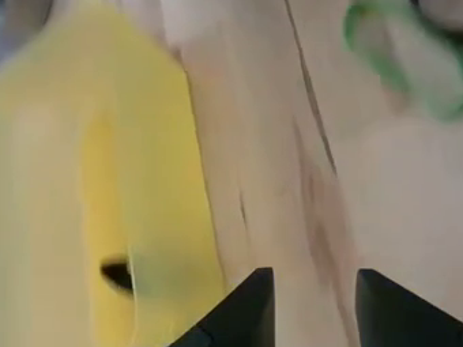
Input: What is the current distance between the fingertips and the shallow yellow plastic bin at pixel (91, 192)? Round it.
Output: roughly 9 inches
